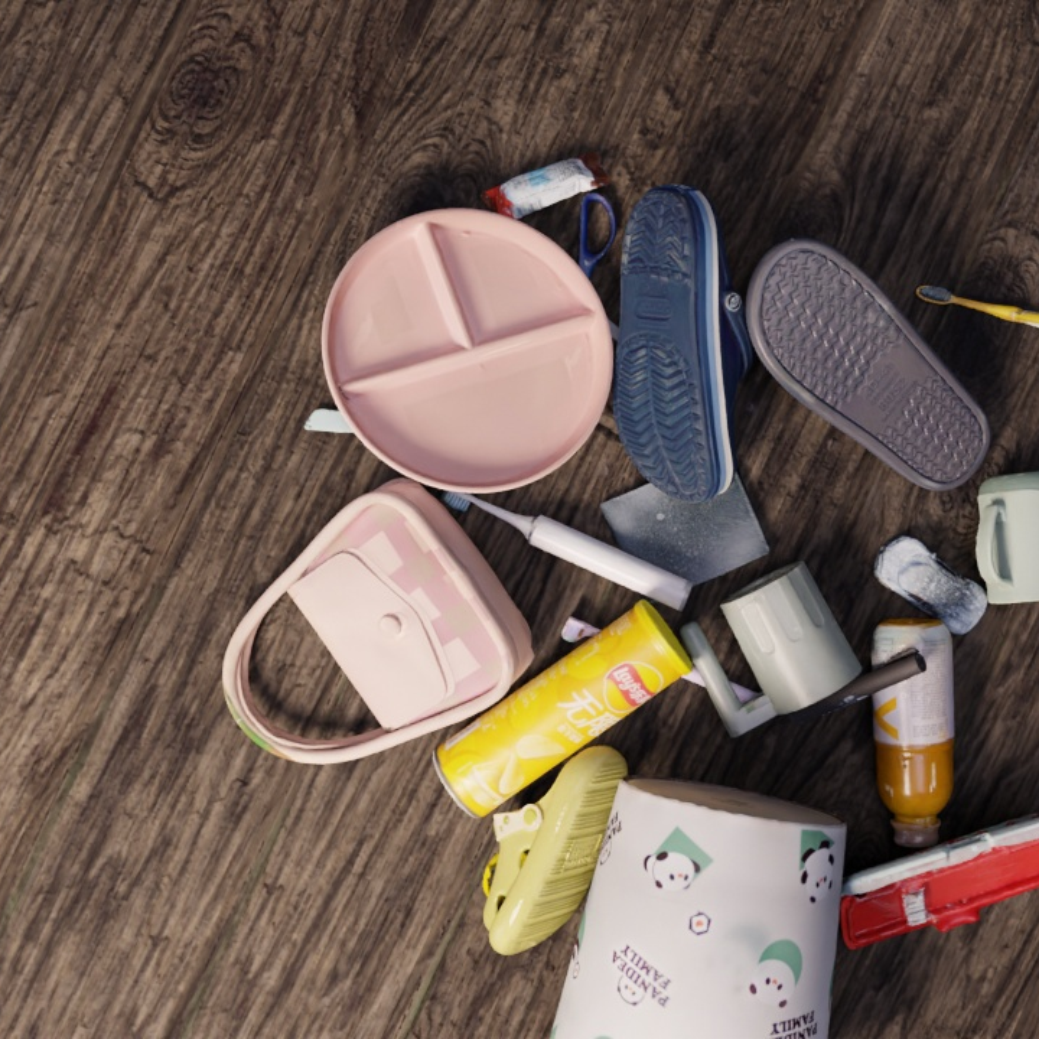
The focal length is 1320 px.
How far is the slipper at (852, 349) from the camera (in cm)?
110.6
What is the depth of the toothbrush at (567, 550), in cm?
109.2
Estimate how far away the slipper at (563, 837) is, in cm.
108.6
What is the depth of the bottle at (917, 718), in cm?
111.7
